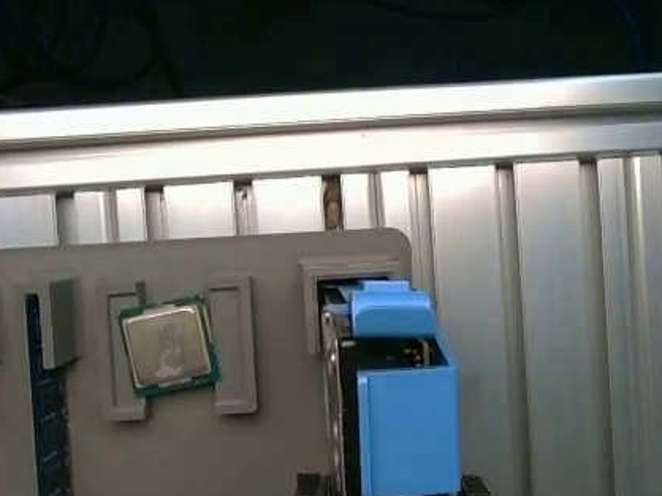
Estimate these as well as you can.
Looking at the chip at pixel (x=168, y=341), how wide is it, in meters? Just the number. 0.036
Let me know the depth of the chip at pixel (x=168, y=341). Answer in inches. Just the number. 10.3
